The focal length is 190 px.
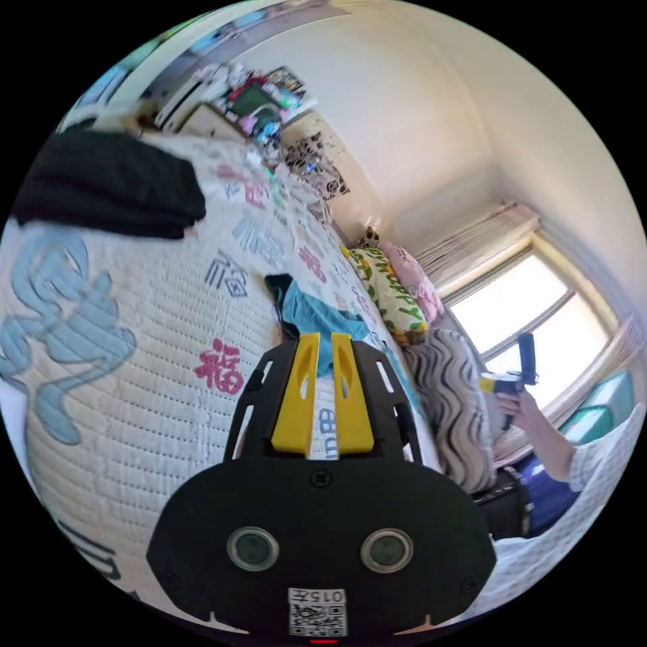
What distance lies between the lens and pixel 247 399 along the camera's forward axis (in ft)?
0.247

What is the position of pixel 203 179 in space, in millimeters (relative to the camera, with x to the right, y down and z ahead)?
(-272, -333, 281)

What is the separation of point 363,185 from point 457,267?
1206 mm

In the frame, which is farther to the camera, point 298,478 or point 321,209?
point 321,209

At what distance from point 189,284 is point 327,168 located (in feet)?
5.330

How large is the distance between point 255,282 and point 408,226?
2.244 metres

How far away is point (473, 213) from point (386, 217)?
1090 millimetres

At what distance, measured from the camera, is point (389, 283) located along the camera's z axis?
129.9 cm

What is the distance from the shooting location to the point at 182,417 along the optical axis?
11.9 cm

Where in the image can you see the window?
(532,317)

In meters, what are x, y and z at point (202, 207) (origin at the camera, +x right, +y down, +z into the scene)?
(-0.179, -0.177, 0.201)

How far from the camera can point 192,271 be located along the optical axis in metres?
0.188

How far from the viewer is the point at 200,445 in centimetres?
11.9

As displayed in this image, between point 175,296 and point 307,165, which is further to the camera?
point 307,165

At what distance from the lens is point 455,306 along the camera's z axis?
1.682 m

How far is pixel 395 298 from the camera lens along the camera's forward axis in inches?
48.12

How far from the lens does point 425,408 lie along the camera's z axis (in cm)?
100.9

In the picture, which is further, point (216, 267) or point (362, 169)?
point (362, 169)
